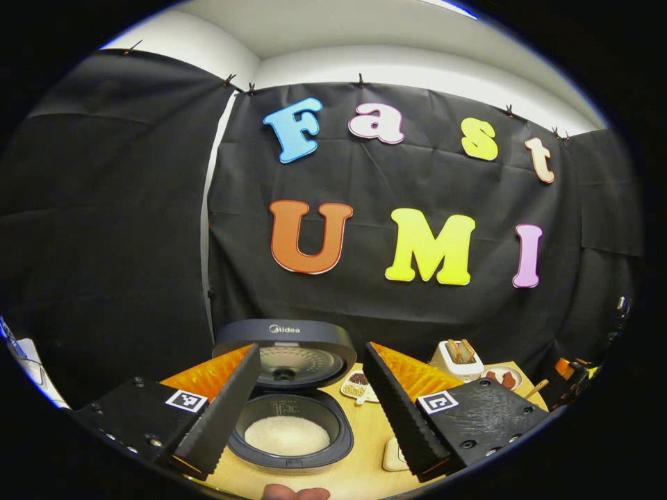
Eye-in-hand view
The camera sees point <349, 148> at a depth of thirty-one inches.
The estimated depth of point <276, 260> from the camera is thirty-two inches.
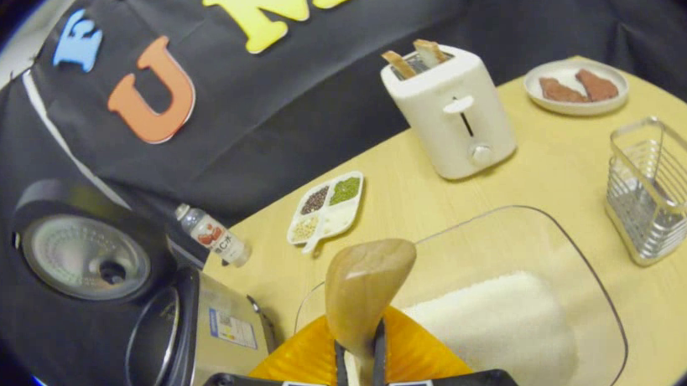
The camera sees point <143, 252> at a depth of ten inches.
The estimated depth of point <207, 159> from the camera is twenty-seven inches.
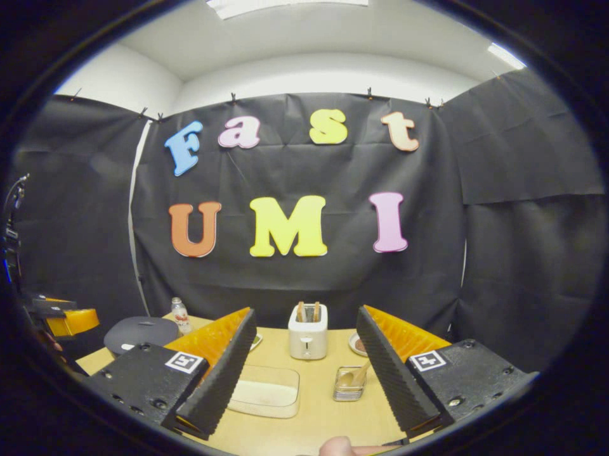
The camera sees point <439, 163> at a depth of thirty-seven inches.
The estimated depth of point <413, 116> from the camera is thirty-nine inches.
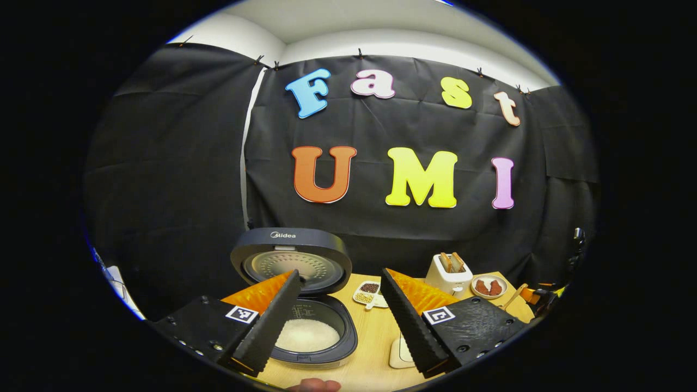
The camera sees point <406, 295> at a depth of four inches.
The estimated depth of point <436, 271> from the camera is nineteen inches.
